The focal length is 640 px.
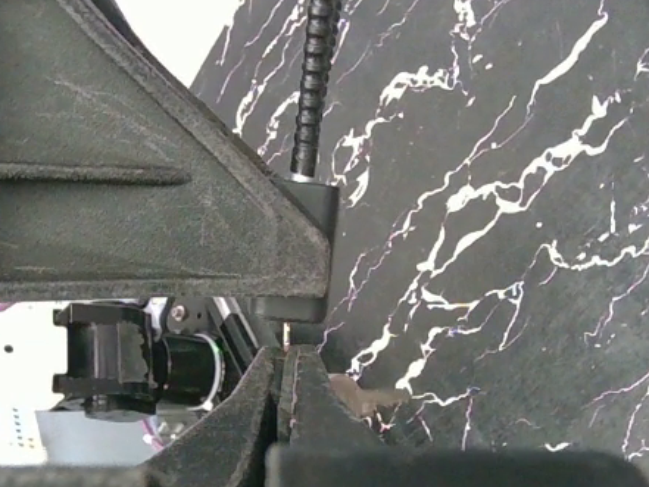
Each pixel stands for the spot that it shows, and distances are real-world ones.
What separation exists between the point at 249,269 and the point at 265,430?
4.6 cm

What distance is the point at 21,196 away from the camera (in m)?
0.122

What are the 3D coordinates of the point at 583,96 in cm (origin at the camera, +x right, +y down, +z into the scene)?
(14.4, -8.2, 36.1)

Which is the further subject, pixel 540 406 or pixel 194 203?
pixel 540 406

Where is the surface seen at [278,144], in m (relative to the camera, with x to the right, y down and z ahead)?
(-0.039, -0.083, 0.550)

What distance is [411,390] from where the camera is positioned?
1.327ft

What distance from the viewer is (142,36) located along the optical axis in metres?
0.662

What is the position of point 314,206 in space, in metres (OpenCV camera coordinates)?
(-0.002, -0.008, 0.136)

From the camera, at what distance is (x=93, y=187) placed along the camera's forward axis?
0.124m

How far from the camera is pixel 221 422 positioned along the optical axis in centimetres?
9.2

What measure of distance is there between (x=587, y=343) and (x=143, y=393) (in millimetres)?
298

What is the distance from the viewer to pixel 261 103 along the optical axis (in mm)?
579

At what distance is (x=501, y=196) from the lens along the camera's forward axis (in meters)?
0.386

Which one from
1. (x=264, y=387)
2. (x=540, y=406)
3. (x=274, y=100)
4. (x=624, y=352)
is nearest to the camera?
(x=264, y=387)

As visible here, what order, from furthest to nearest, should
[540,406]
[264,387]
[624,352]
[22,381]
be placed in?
1. [22,381]
2. [540,406]
3. [624,352]
4. [264,387]

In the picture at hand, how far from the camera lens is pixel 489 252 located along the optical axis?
385mm

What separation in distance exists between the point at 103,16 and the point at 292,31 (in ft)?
1.542

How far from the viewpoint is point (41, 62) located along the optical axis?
0.391 feet

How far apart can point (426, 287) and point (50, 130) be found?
31.9 centimetres

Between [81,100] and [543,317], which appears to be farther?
[543,317]

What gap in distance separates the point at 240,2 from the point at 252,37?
51 mm

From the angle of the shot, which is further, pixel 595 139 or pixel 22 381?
pixel 22 381

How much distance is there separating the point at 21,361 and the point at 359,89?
1.010 feet
